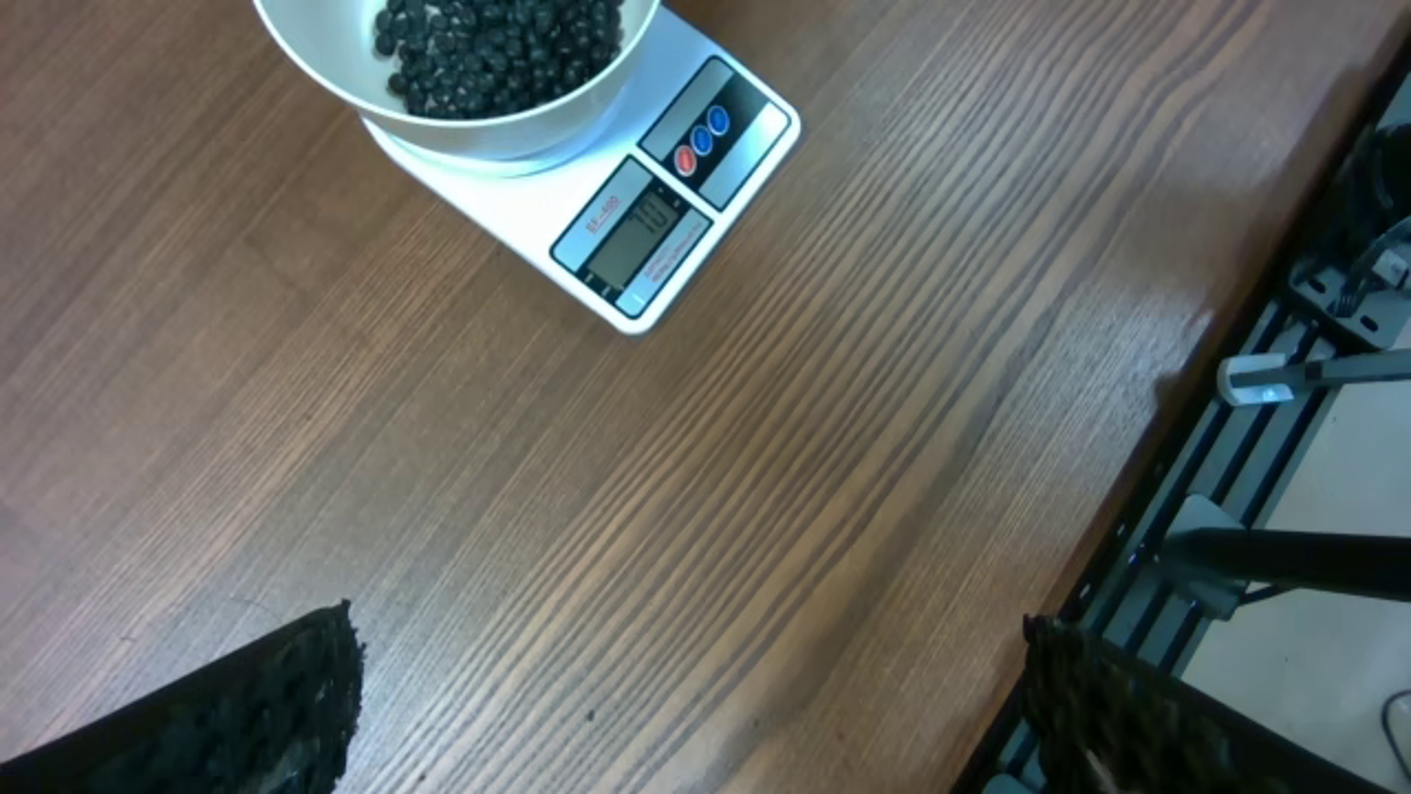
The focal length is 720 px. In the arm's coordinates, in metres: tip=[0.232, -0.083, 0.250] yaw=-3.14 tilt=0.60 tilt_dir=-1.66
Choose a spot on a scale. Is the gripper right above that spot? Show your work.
Scale: at (620, 208)
Spot straight below the gripper: (672, 542)
Gap right in the picture: about -0.030 m
Gap up in the picture: about 0.165 m
Picture right, in the arm's axes = (cos(yaw), sin(yaw)) = (cos(-3.14), sin(-3.14)) = (-1.000, -0.002)
Picture up, in the arm's axes = (-sin(yaw), cos(yaw)) = (0.002, -1.000)
Move = gap right * picture right + gap up * picture up = -0.030 * (-1.000, -0.002) + 0.165 * (0.002, -1.000) = (0.030, -0.165) m
Goal = tip + move = (0.232, -0.083) + (0.030, -0.165) = (0.262, -0.248) m
Length of the move = sqrt(0.030^2 + (-0.165)^2) = 0.168 m
Lined up (within 0.02 m)? 0.168 >= 0.02, so no
